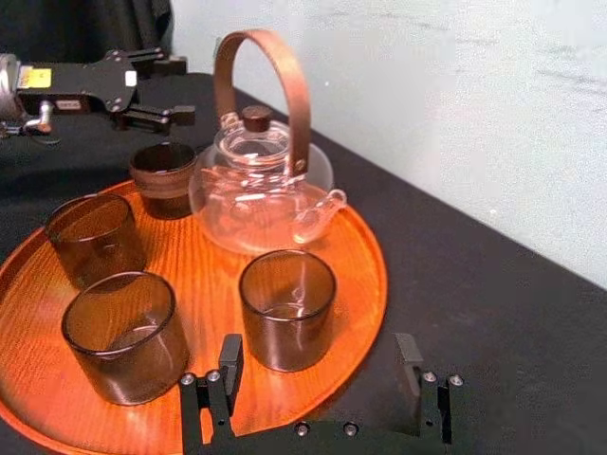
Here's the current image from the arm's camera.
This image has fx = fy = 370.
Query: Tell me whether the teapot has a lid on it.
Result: Yes, it does
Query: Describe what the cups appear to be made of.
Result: The cups appear to be made of dark, tinted glass.
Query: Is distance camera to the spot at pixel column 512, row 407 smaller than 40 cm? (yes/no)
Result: yes
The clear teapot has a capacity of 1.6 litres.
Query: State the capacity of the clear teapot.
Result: The clear teapot has a capacity of 1.6 litres.
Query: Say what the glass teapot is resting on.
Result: A round orange tray
